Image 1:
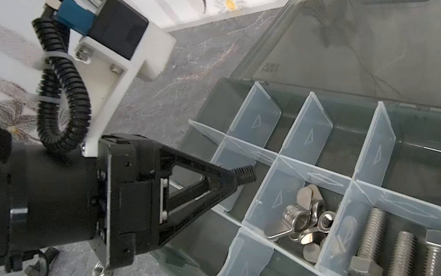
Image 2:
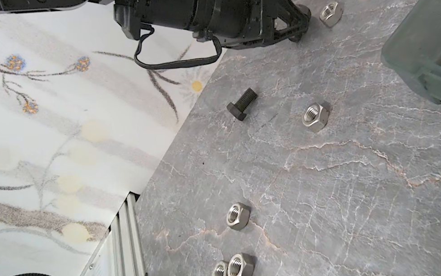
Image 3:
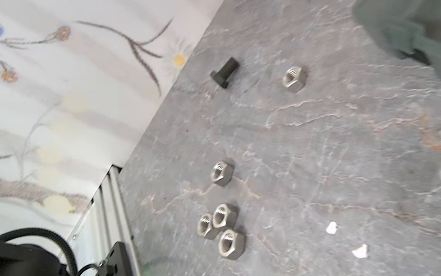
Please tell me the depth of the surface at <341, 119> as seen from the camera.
about 0.25 m
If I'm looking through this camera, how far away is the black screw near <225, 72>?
about 0.44 m
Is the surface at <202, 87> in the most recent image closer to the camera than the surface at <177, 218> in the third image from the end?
no
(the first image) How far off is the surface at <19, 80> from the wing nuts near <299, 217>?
about 0.65 m
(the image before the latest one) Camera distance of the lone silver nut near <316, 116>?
about 0.28 m
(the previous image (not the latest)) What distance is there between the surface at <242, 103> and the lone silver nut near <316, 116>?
about 0.15 m
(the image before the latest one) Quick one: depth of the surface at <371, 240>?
about 0.19 m
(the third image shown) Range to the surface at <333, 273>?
about 0.20 m
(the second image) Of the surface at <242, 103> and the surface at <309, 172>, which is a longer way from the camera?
the surface at <242, 103>
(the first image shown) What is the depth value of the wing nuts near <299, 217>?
about 0.25 m
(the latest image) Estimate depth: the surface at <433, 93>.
about 0.19 m
